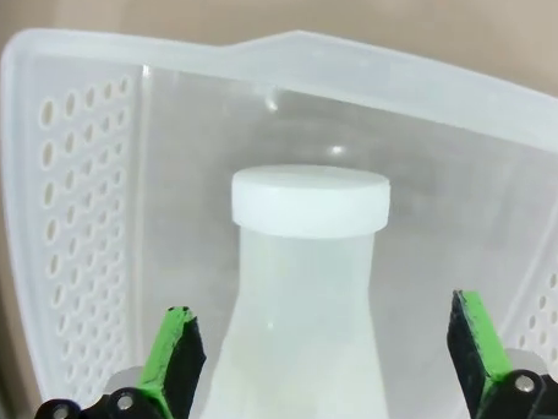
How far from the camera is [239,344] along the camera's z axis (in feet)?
0.479

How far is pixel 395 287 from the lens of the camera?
194 mm

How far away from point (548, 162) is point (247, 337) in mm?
142

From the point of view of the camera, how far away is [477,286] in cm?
19.1

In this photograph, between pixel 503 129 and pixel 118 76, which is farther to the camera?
pixel 118 76

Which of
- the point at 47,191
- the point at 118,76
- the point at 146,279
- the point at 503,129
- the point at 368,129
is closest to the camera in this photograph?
the point at 503,129

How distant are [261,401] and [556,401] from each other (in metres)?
0.095

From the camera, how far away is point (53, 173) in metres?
0.121

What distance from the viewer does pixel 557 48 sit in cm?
14.5

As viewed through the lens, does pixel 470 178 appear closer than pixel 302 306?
No

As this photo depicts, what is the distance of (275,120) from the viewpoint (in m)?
0.165

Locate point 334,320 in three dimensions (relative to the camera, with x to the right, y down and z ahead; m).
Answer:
(0.017, 0.035, 0.137)

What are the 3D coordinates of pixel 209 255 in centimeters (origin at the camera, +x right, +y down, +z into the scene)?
(-3.0, 2.0, 19.0)

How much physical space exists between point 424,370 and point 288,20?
0.183m

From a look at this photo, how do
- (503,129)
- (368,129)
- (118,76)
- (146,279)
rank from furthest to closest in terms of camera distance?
1. (146,279)
2. (368,129)
3. (118,76)
4. (503,129)

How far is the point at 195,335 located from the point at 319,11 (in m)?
0.121

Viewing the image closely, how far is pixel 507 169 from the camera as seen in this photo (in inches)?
6.59

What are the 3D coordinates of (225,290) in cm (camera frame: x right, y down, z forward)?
(-2.4, 3.7, 19.8)

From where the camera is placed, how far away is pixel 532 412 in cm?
8.2

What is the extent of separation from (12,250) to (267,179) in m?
0.080

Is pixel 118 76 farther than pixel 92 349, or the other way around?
pixel 92 349

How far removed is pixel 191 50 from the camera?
3.48 inches

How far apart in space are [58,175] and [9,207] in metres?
0.021
